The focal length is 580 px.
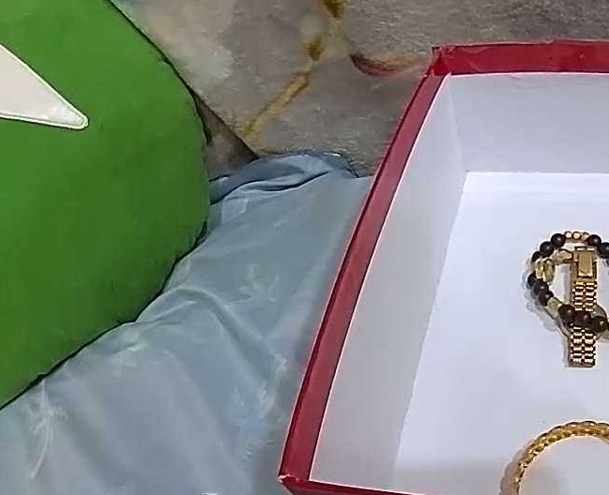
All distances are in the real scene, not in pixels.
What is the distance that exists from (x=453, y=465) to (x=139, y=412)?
0.172 metres

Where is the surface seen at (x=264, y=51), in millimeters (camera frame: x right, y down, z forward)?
(-32, -128, 365)

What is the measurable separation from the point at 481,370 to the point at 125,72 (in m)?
0.292

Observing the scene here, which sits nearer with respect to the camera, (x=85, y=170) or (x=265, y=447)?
(x=265, y=447)

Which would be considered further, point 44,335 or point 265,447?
point 44,335

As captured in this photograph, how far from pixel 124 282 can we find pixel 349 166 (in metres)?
0.178

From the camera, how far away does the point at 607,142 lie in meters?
0.294

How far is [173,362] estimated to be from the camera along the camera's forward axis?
0.315 m

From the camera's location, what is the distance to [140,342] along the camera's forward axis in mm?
342

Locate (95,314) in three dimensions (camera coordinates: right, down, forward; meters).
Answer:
(-0.136, 0.038, 0.353)

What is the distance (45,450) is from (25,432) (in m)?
0.029

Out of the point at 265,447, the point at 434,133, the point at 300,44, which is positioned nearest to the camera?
the point at 265,447

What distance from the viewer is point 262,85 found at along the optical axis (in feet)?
1.260

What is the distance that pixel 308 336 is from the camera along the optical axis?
0.909 feet

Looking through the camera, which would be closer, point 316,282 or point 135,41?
point 316,282

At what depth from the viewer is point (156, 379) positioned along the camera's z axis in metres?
0.311

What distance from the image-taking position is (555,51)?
0.886 ft

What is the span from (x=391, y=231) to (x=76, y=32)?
27.0 cm

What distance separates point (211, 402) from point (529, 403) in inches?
6.11

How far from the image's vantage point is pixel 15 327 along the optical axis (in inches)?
12.92

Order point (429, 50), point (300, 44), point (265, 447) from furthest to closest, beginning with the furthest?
point (300, 44) > point (429, 50) > point (265, 447)

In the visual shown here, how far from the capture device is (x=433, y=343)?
26.6cm

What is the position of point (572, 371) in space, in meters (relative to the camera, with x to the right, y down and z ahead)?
(0.117, 0.054, 0.229)
